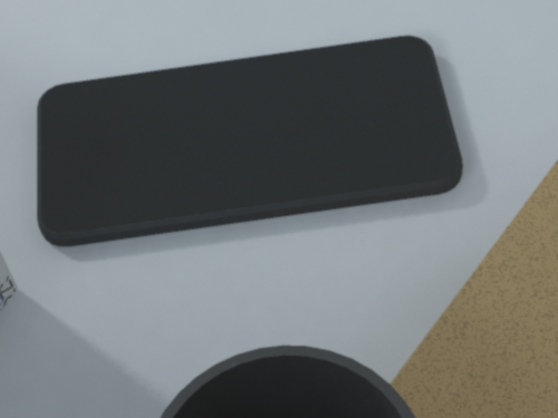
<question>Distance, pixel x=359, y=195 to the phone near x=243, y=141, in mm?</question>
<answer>50 mm.</answer>
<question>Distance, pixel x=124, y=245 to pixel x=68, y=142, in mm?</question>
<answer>50 mm.</answer>
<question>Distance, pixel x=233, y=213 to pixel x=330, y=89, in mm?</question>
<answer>66 mm.</answer>
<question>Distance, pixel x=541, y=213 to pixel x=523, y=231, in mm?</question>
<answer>9 mm.</answer>
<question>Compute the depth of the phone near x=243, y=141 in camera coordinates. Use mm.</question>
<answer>445 mm.</answer>
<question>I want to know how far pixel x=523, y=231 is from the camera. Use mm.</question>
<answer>370 mm.</answer>
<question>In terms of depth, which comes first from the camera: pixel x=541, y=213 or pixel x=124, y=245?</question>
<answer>Pixel x=541, y=213.</answer>
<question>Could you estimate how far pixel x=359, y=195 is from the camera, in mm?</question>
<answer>427 mm.</answer>
